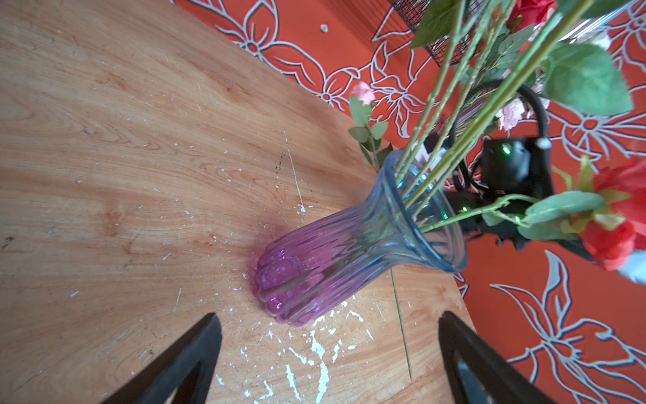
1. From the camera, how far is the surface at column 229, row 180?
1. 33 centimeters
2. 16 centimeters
1. 33 centimeters
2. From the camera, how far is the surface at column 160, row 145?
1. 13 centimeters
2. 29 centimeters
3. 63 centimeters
2. 29 centimeters
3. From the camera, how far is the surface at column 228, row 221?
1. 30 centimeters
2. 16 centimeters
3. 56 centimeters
1. 30 centimeters
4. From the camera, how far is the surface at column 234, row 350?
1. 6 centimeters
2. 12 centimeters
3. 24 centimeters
3. 24 centimeters
